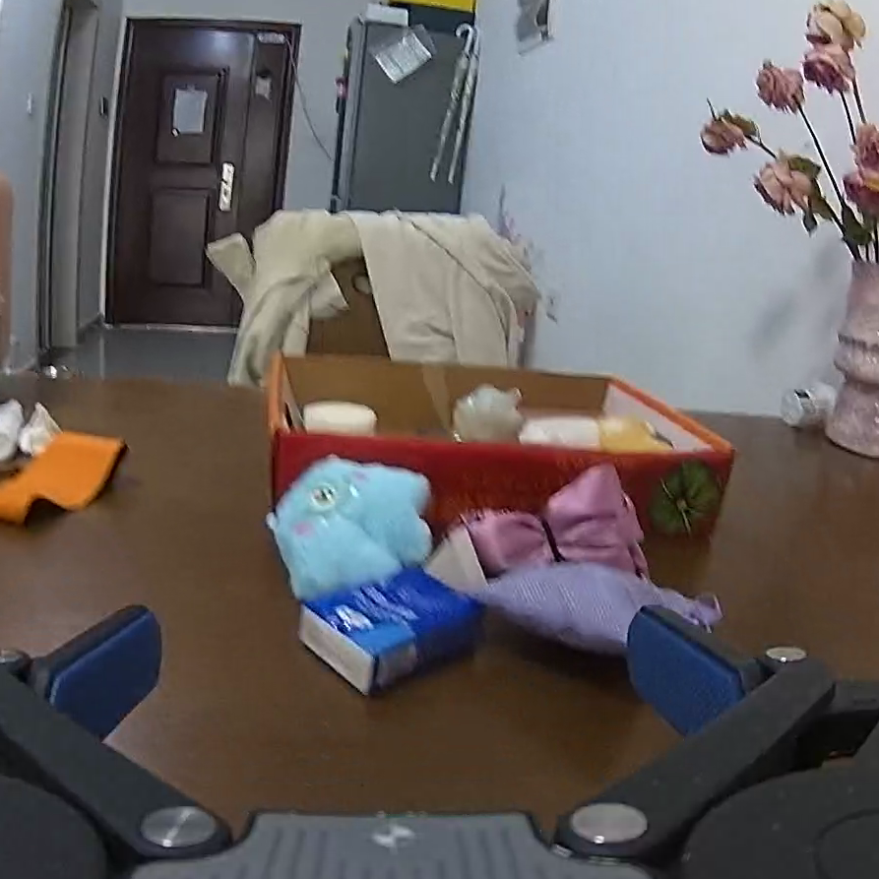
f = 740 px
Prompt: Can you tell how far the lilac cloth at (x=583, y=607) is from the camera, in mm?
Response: approximately 324 mm

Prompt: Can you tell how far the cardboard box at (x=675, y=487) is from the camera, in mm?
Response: approximately 491 mm

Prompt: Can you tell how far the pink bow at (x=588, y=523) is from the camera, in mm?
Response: approximately 405 mm

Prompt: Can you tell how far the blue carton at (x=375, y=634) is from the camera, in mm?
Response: approximately 322 mm

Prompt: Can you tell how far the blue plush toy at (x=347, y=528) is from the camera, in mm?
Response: approximately 392 mm

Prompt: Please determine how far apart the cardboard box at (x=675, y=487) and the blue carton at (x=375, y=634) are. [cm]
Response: approximately 27.1 cm

